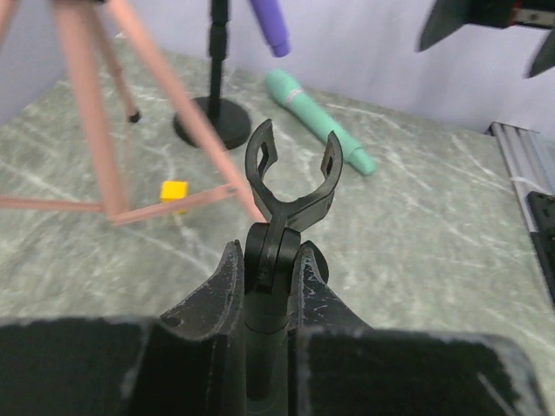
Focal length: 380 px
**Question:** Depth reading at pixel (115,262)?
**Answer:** About 15.0 inches.

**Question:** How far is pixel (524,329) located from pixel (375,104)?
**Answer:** About 17.8 inches.

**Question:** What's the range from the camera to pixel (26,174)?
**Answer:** About 17.2 inches.

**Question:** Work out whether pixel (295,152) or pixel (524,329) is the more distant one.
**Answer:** Pixel (295,152).

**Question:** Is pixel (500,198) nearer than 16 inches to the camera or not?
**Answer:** No.

